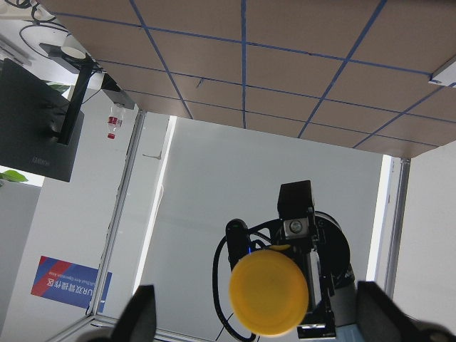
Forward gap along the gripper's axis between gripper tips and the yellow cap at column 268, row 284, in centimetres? Around 2.6 cm
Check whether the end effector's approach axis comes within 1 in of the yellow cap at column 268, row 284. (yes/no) Yes
